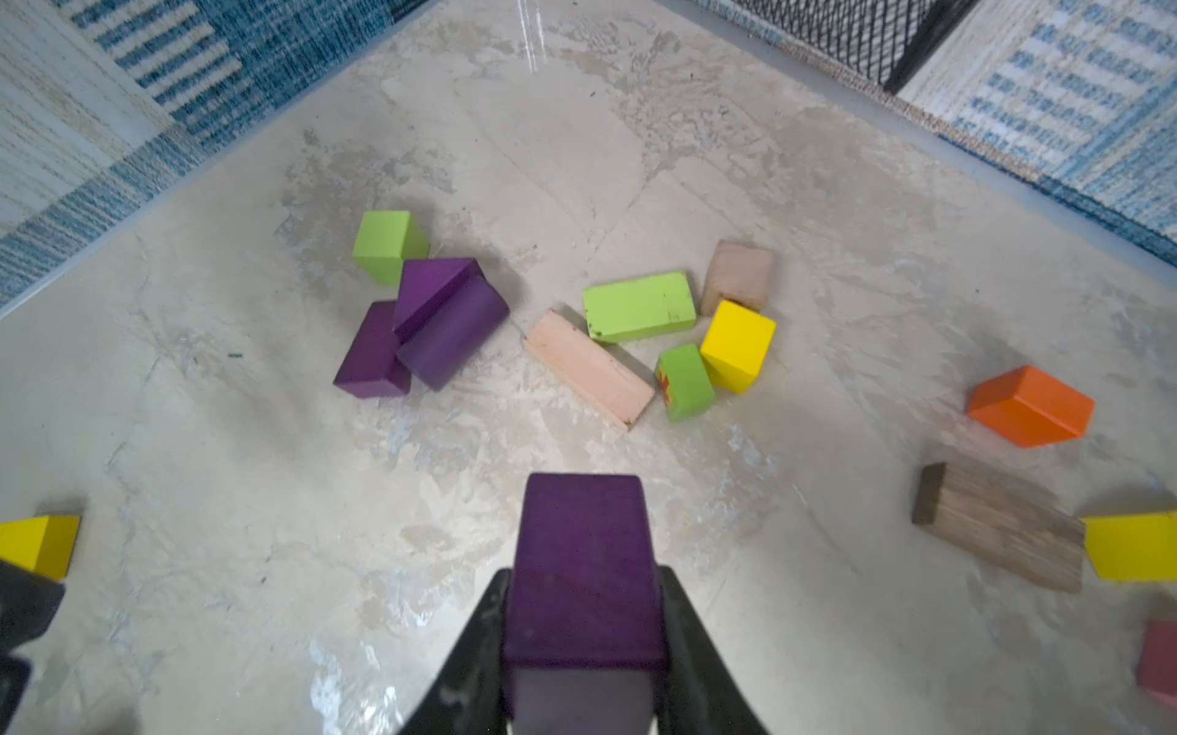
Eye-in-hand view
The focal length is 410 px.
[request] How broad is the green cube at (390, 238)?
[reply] roughly 4.0 cm
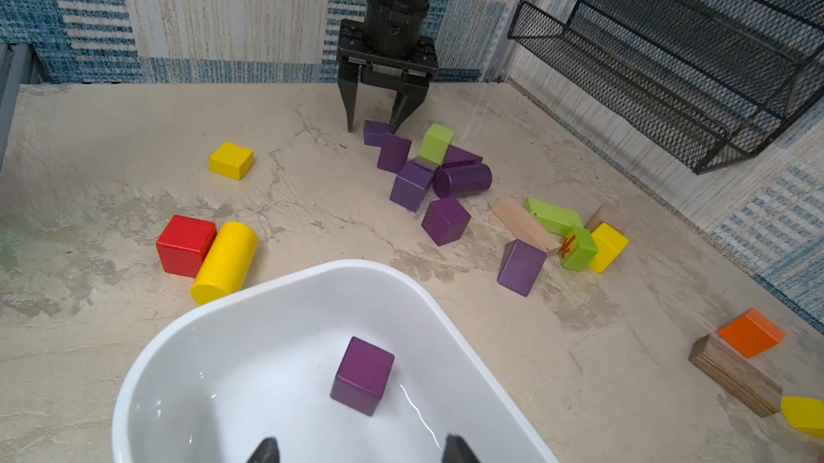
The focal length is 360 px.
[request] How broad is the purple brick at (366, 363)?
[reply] roughly 2.9 cm
